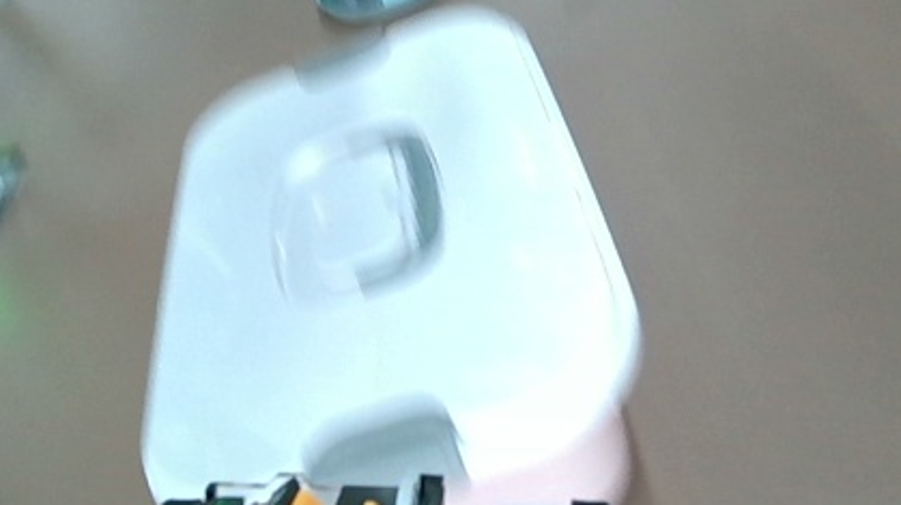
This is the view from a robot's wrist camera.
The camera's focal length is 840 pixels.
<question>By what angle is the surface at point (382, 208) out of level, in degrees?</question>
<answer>Roughly 0 deg</answer>
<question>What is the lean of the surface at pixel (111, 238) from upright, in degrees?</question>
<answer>Roughly 90 deg</answer>
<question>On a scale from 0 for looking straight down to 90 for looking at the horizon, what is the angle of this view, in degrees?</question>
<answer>Roughly 46 deg</answer>
